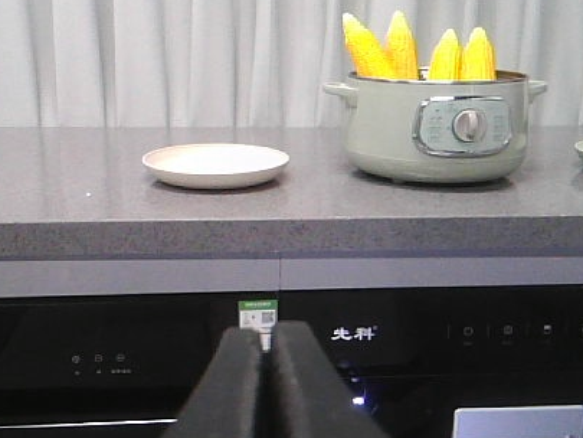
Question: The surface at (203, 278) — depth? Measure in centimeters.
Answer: 78.9 centimeters

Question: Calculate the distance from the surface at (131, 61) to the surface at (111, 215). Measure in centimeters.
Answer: 62.1 centimeters

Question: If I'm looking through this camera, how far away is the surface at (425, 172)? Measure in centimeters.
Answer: 88.1 centimeters

